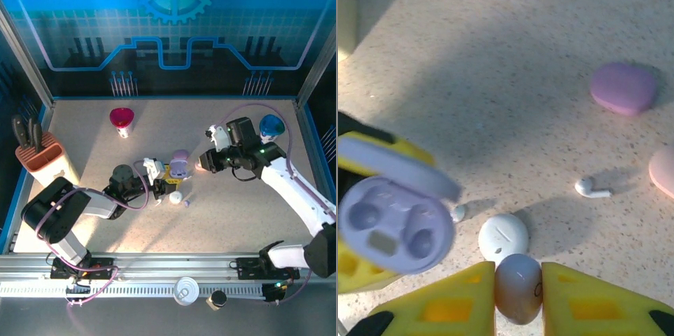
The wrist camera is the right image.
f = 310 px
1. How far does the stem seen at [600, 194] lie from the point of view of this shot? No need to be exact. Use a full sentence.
From the lens, the stem seen at [600, 194] is about 0.28 m away.
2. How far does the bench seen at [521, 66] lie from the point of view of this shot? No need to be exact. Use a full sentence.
From the lens, the bench seen at [521, 66] is about 0.35 m away.
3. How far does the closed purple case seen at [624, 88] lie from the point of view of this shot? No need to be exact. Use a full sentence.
From the lens, the closed purple case seen at [624, 88] is about 0.27 m away.
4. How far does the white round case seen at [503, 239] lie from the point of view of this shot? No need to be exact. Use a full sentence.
From the lens, the white round case seen at [503, 239] is about 0.29 m away.
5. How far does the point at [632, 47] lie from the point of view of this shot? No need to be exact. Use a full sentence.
From the lens, the point at [632, 47] is about 0.30 m away.
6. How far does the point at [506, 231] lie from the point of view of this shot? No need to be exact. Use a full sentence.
From the lens, the point at [506, 231] is about 0.29 m away.
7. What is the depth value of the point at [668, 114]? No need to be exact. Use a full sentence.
The distance between the lens and the point at [668, 114] is 0.28 m.
